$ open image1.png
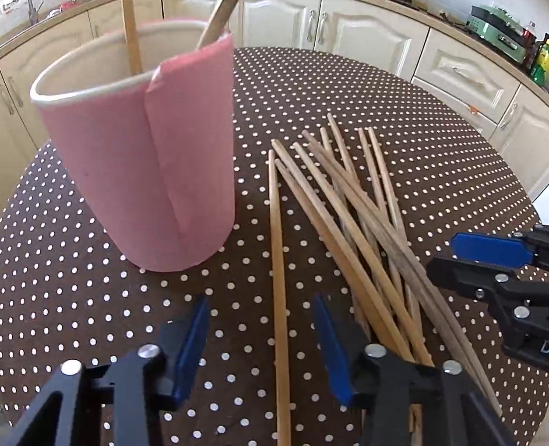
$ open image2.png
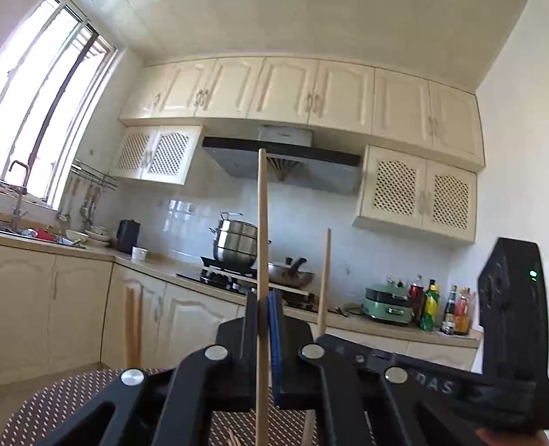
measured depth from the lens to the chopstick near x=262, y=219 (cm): 14.6
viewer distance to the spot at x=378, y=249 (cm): 167.6
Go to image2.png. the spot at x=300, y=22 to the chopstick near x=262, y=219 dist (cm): 168.0
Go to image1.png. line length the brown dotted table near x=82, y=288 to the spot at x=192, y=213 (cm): 9.4
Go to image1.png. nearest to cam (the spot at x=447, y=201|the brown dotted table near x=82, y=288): brown dotted table near x=82, y=288
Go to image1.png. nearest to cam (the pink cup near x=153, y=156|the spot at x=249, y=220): pink cup near x=153, y=156
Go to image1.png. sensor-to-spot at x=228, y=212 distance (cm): 14.4
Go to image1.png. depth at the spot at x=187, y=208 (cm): 10.7
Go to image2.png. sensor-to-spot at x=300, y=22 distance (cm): 129.5
